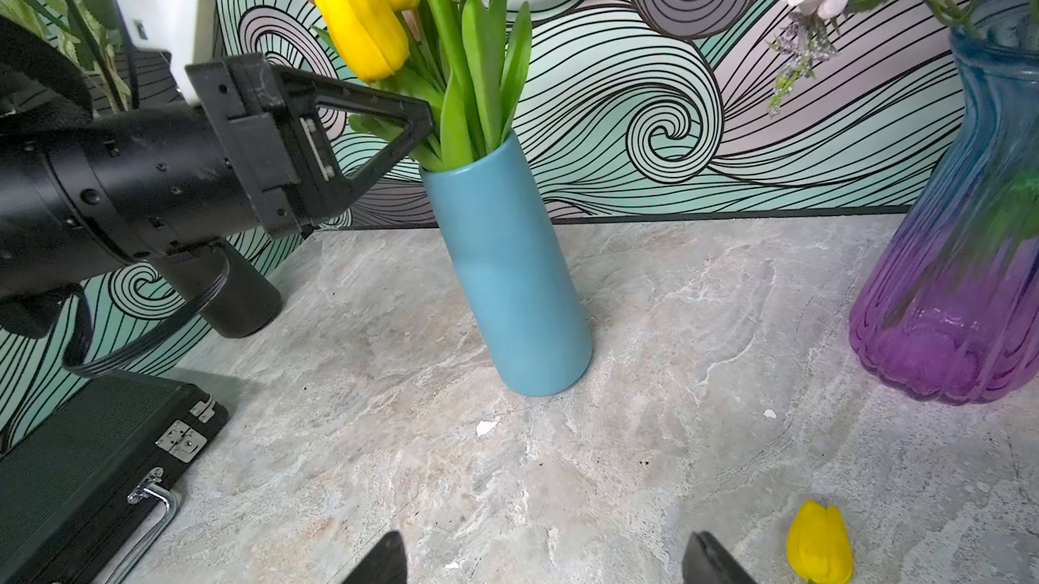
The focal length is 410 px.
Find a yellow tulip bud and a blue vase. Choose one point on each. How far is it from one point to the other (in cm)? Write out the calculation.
Yellow tulip bud: pixel (821, 558), depth ≈ 24.4 cm
Blue vase: pixel (495, 223), depth ≈ 27.9 cm
Gap across the image ≈ 27.9 cm
Depth gap = 27.9 - 24.4 = 3.5 cm
Straight-line distance = √(gap across the image² + depth gap²) = √(27.9² + 3.5²) = 28.1 cm
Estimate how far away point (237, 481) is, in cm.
43.6
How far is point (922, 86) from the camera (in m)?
0.396
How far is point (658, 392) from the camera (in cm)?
37.4
